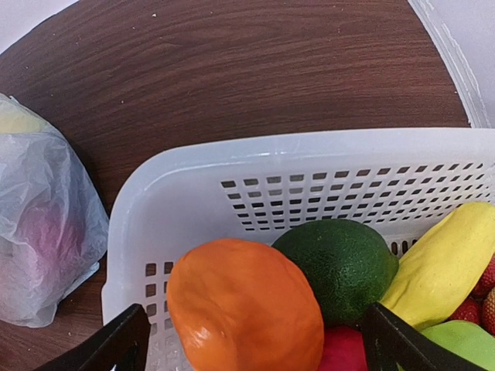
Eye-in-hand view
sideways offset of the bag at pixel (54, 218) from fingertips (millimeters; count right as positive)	-159
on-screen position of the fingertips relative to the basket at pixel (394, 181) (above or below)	below
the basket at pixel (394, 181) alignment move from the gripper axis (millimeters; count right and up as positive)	(+72, +40)
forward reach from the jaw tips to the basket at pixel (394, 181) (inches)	1.9
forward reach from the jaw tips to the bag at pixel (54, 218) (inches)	3.1
